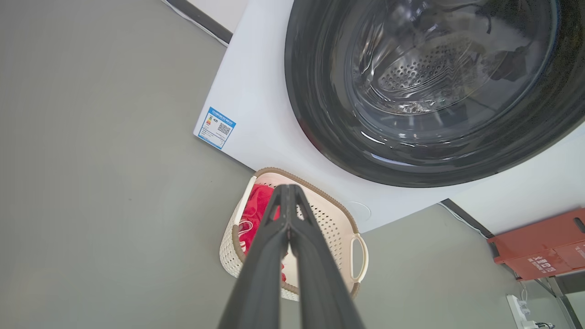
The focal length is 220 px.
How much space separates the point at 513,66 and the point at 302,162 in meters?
0.456

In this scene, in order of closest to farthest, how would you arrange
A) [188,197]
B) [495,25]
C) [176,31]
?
[495,25]
[188,197]
[176,31]

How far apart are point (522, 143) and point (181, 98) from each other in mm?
852

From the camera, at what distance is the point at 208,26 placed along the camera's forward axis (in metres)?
1.000

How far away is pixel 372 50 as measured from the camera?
1.349ft

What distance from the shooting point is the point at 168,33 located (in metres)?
0.829

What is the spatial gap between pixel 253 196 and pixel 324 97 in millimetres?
267

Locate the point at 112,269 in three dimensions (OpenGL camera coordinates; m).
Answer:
(-0.325, -0.175, -0.395)

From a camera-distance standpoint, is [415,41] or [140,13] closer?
[415,41]

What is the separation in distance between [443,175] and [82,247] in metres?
0.734

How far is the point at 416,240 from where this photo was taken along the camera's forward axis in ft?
3.448

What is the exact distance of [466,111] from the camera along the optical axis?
1.428 feet

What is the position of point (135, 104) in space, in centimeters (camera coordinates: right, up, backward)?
(-42.3, 18.7, -59.9)

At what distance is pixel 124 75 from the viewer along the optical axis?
2.048 ft

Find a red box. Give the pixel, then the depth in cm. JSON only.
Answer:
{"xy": [541, 248], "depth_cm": 131.6}

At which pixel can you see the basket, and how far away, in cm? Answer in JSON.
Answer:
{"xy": [341, 220], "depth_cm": 59.8}

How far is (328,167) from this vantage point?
60.1 cm

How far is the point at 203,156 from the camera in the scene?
63.3cm

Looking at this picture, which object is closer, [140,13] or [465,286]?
[140,13]
